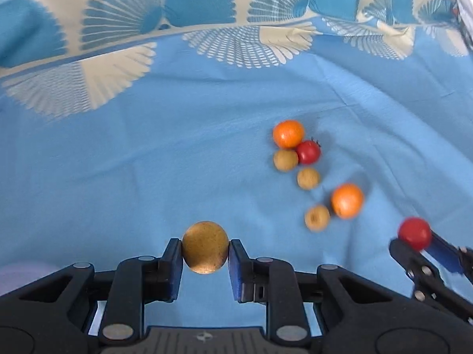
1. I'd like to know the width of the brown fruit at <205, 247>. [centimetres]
I'd say 2.1 centimetres.
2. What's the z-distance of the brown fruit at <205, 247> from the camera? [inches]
Roughly 5.1 inches.
